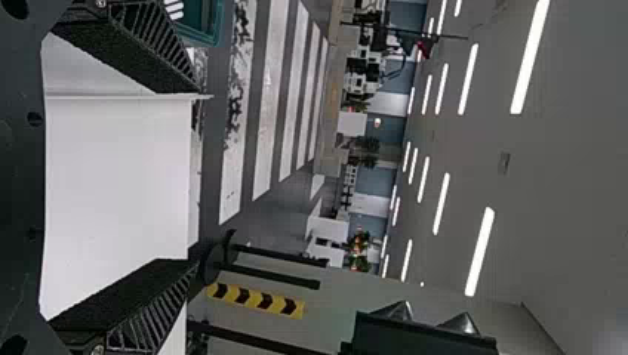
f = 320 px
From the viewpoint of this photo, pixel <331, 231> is 777cm away.
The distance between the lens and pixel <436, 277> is 586cm.
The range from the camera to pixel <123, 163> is 47cm.
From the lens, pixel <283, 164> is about 436cm away.
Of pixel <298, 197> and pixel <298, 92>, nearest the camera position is pixel <298, 92>.
